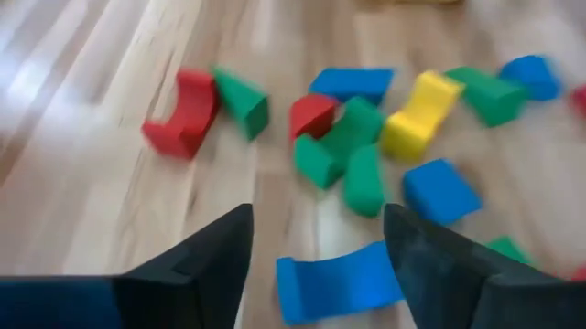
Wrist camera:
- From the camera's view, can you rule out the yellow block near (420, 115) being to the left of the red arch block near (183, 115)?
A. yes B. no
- A.
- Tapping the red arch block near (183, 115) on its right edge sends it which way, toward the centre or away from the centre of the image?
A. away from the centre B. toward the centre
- A.
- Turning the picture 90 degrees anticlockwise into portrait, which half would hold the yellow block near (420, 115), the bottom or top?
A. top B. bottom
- A.
